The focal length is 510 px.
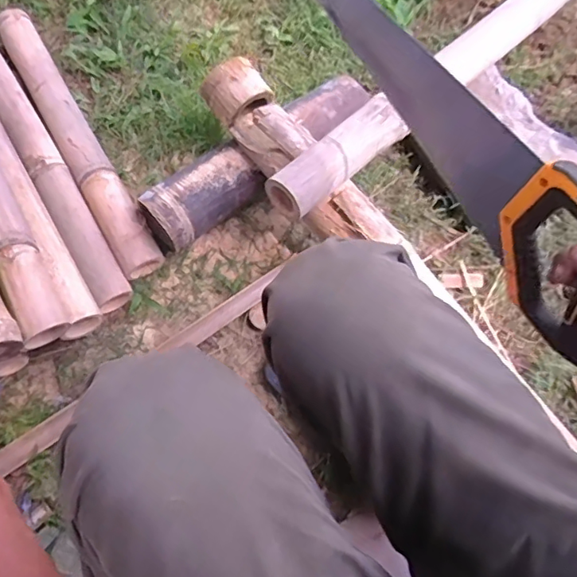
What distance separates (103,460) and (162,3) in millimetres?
1037

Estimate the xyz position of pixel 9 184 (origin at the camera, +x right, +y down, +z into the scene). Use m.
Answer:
(-0.407, -0.151, 0.692)

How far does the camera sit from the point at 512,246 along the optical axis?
1.669 ft

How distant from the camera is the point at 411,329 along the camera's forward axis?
0.324 metres

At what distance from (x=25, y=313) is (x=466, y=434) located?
0.512m

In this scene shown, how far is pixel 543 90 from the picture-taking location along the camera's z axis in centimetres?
93.9

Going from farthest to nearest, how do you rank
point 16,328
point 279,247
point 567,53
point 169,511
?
1. point 567,53
2. point 279,247
3. point 16,328
4. point 169,511

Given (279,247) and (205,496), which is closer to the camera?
(205,496)

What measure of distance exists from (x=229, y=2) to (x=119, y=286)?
693 millimetres

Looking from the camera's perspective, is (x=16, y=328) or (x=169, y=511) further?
(x=16, y=328)

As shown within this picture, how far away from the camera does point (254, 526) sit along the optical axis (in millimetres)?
260

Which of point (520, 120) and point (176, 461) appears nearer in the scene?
point (176, 461)

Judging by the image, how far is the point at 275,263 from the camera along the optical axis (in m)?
0.827

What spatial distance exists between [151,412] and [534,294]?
15.61 inches

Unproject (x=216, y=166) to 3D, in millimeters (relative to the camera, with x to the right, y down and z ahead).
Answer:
(-111, -186, 761)

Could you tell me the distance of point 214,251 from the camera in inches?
32.21

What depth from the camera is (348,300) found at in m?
0.319

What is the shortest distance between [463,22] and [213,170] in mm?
614

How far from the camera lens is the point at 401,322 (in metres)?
0.323

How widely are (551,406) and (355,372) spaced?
22.94 inches

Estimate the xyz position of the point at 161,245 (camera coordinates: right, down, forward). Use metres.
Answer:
(-0.200, -0.068, 0.785)

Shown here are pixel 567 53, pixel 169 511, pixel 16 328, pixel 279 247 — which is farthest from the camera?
pixel 567 53

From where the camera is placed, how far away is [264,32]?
1.016 m
